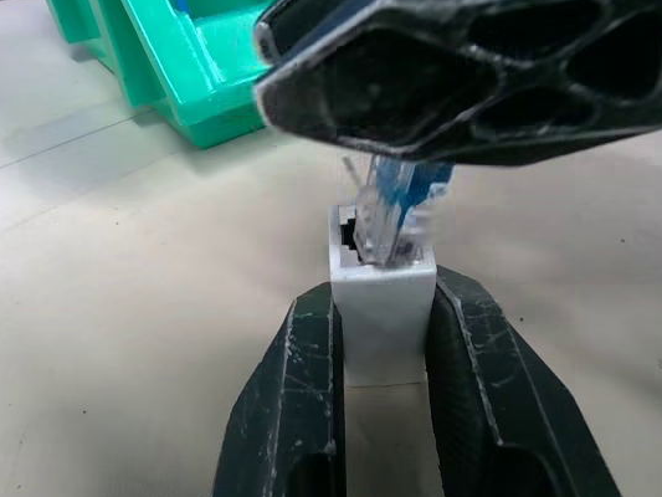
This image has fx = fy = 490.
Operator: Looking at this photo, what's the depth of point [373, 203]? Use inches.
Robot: ~3.1 inches
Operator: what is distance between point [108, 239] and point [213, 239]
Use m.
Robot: ~0.032 meters
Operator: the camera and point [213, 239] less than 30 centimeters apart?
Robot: Yes
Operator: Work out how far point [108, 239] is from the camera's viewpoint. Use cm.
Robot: ~14.4 centimeters
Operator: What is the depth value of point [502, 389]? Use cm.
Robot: ~6.2 centimeters
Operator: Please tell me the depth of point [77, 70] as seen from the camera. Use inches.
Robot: ~9.6 inches
